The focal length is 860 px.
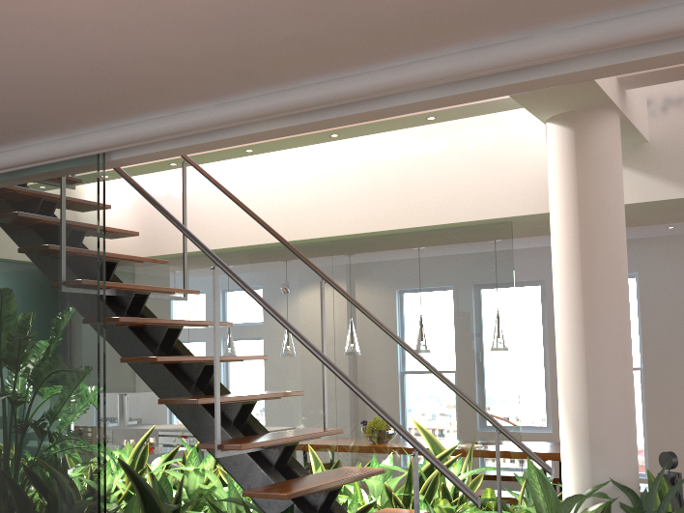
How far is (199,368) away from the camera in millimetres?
3633

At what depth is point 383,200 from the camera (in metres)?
5.25

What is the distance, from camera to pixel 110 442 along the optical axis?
636cm

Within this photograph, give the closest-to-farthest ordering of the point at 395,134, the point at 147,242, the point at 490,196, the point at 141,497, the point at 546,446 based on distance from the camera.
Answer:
1. the point at 141,497
2. the point at 490,196
3. the point at 395,134
4. the point at 147,242
5. the point at 546,446

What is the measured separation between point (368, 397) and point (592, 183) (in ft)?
5.35

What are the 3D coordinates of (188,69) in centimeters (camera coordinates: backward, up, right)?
(-253, 55, -45)

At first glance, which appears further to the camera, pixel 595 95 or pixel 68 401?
pixel 595 95

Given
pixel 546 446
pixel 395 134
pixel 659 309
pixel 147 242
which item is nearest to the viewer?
pixel 395 134

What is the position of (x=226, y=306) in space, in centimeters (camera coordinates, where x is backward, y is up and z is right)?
(-594, -35, -81)

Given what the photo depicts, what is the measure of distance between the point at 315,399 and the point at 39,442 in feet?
8.15

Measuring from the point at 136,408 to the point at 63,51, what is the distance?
4.31 meters

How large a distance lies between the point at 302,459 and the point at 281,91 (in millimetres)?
3349

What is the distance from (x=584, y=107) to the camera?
12.7ft

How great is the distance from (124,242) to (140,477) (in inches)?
115

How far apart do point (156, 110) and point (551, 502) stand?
2275 millimetres

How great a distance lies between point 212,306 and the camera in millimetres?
6006

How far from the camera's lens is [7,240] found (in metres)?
3.45

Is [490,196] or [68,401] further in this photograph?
[490,196]

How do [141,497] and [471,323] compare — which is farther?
[471,323]

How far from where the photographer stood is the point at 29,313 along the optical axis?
335cm

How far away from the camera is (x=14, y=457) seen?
332 cm

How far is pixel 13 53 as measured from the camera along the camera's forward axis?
7.74 feet

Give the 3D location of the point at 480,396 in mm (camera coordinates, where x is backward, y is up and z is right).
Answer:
(-4983, -816, 806)
